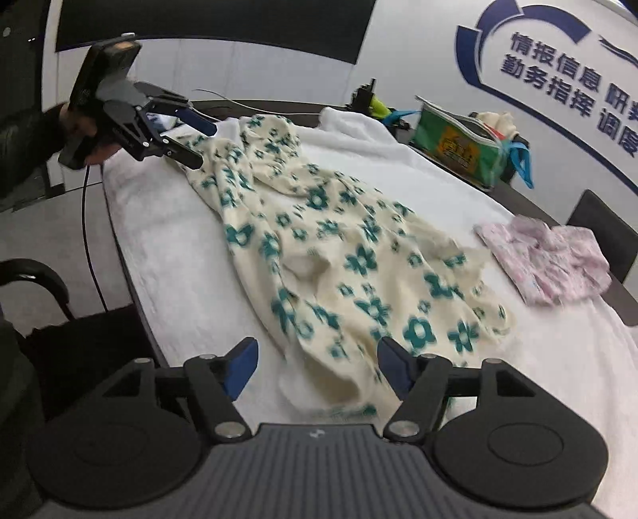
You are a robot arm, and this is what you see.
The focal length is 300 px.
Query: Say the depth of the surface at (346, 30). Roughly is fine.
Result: Roughly 7 ft
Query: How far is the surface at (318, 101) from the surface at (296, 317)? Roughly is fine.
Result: Roughly 9 ft
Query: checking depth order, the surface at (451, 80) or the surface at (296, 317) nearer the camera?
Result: The surface at (296, 317)
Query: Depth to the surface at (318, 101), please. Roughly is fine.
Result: Roughly 8 ft
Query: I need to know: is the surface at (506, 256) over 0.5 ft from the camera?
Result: Yep
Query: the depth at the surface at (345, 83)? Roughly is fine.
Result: Roughly 8 ft
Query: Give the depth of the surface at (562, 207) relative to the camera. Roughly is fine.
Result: Roughly 6 ft
